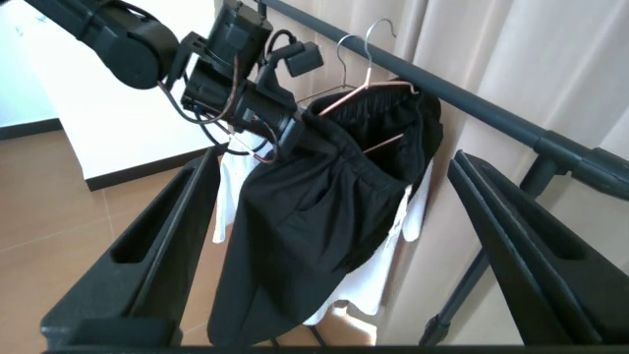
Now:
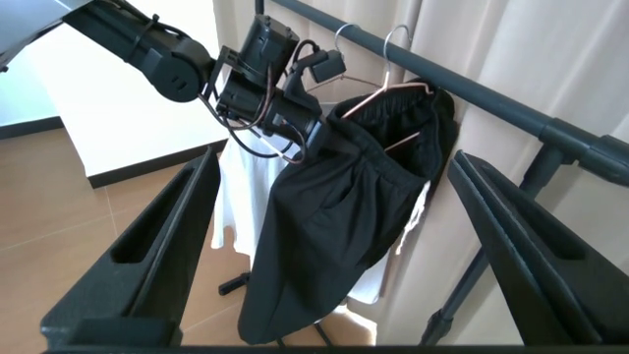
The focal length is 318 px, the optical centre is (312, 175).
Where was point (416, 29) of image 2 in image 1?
[416, 40]
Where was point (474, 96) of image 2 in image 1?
[471, 108]
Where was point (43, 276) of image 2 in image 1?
[41, 279]
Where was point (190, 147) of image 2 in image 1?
[188, 151]
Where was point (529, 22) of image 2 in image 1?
[525, 36]
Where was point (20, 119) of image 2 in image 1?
[18, 120]
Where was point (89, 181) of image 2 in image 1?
[87, 183]
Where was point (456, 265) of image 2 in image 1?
[453, 270]
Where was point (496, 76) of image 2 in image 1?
[495, 89]
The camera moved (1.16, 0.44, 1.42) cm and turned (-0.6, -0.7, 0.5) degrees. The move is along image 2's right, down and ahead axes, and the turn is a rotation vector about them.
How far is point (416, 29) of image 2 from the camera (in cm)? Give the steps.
Match in image 1: (416, 40)
Lens distortion: small
Corrected for the turn = (416, 40) rotated by (0.6, 0.7, -0.5) degrees = (420, 35)
Parallax in y = 35 − 29 = 6 px, too small to triangulate
Depth ≈ 65.4 cm
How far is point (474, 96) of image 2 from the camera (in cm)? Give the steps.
Match in image 1: (471, 108)
Lens distortion: small
Corrected for the turn = (471, 108) rotated by (0.6, 0.7, -0.5) degrees = (476, 103)
Parallax in y = 103 − 96 = 7 px, too small to triangulate
Depth ≈ 36.8 cm
